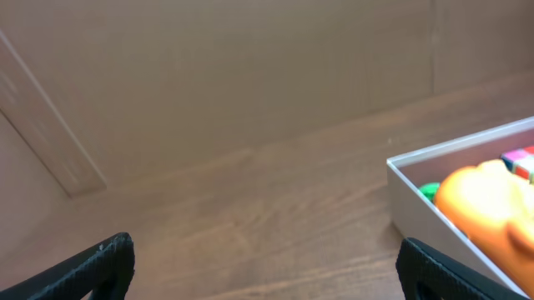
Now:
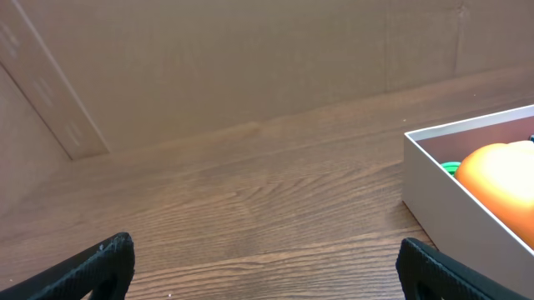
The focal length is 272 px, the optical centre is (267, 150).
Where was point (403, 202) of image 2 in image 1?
[392, 223]
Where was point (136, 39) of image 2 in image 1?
[130, 79]
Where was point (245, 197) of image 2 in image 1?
[243, 227]
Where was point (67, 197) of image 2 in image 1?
[67, 236]
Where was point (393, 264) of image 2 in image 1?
[387, 286]
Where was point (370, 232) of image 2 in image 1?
[363, 255]
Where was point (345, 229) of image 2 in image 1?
[340, 254]
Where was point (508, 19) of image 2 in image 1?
[474, 42]
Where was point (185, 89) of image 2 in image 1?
[179, 123]
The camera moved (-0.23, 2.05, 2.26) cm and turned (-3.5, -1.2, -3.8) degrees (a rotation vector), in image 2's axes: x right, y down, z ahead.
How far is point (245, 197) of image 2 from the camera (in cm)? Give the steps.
In image 1: (243, 227)
Lens distortion: small
With the camera's turn undone = (243, 227) rotated by (3.5, 1.2, 3.8) degrees = (245, 208)
Shift in y = 208 - 197 = 11 px
Pixels from centre = 208 - 150 = 58 px
Depth = (focal length * move down - pixels from centre * move ahead) / shift = (272 * 2.05 - 58 * 2.26) / 11 = (557.6 - 131.08) / 11 = 426.52 / 11 = 38.8 cm
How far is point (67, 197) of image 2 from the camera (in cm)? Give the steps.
In image 1: (67, 236)
Lens distortion: small
With the camera's turn undone = (67, 236) rotated by (3.5, 1.2, 3.8) degrees = (74, 204)
Shift in x = 74 - 67 = 7 px, too small to triangulate
Depth ~ 52.3 cm
